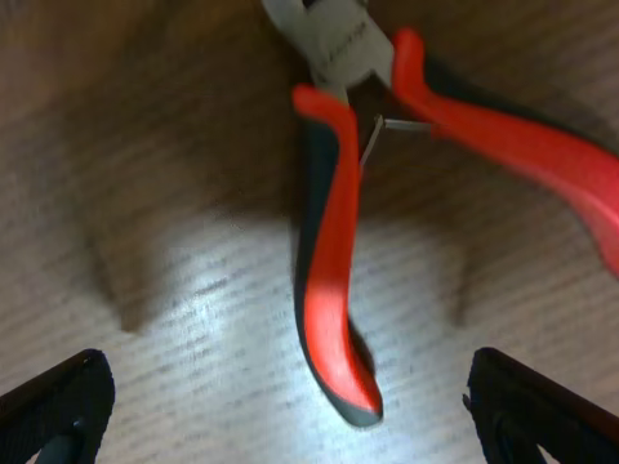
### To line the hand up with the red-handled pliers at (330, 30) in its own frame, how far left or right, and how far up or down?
right: 0.008 m, up: 0.073 m

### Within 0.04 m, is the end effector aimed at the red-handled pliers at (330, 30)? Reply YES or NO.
NO

